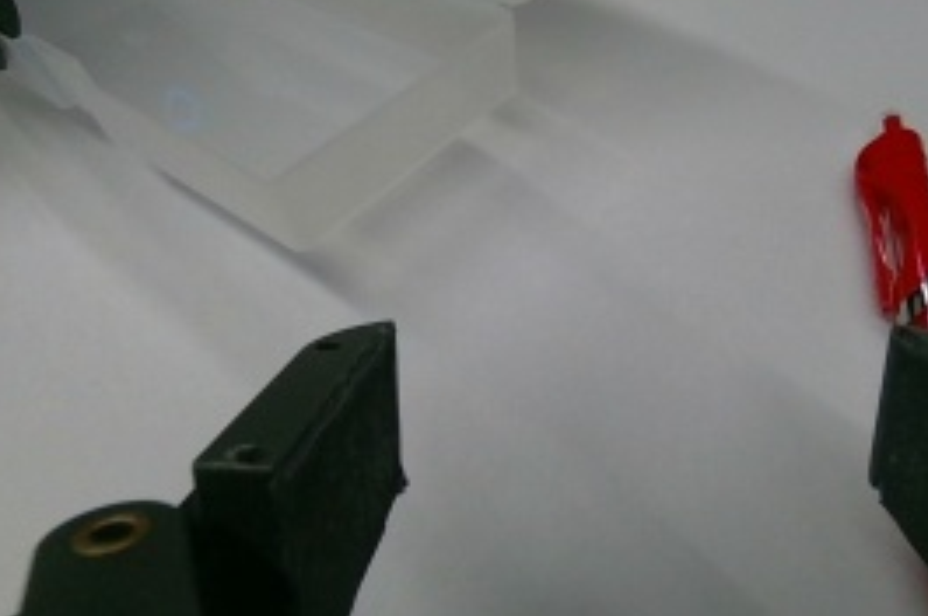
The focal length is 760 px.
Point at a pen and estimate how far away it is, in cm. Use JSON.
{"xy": [919, 271], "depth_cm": 15.3}
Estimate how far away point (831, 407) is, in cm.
14.5
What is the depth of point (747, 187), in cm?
18.2
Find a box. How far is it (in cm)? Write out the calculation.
Pixel: (330, 54)
Endpoints: (29, 73), (513, 73)
Span in pixels = 513 - 29 = 484 px
Physical span: about 13.1 cm
Distance = focal length * physical span / span in pixels = 760 * 13.1 / 484 = 20.6 cm
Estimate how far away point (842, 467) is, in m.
0.137
